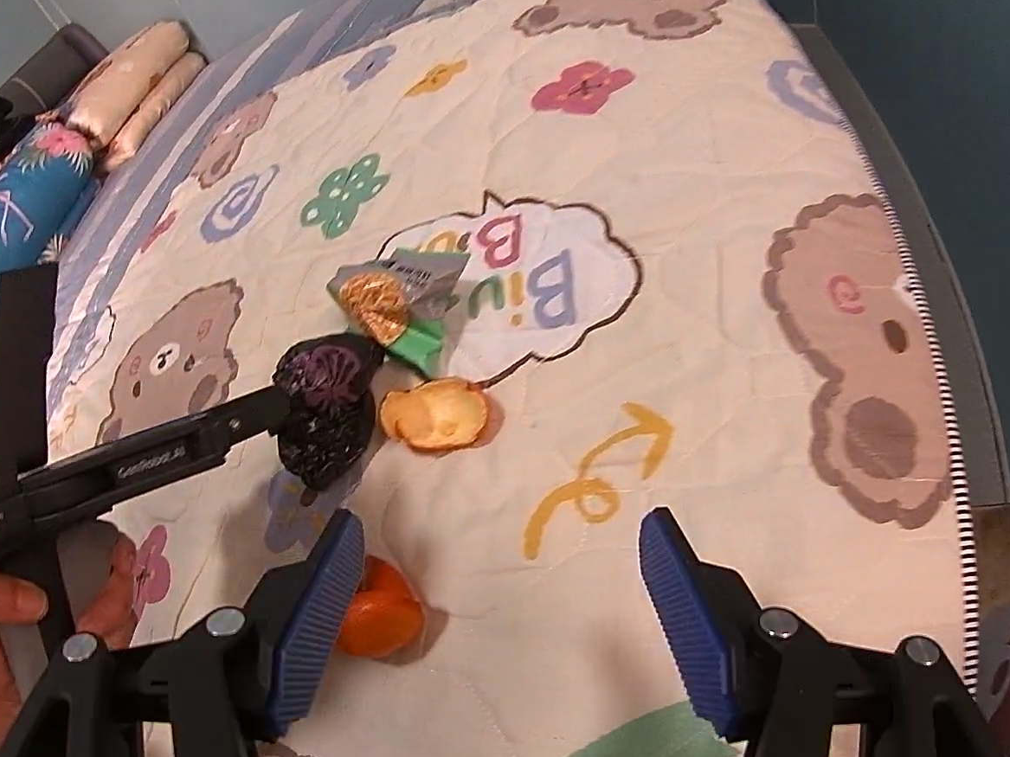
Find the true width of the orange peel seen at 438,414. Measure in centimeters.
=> 3.9
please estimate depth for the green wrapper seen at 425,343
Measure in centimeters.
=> 30.1
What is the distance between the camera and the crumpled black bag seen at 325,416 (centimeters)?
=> 27.9
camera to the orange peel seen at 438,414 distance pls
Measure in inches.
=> 10.9
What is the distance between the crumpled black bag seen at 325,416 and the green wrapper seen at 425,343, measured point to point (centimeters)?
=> 7.0
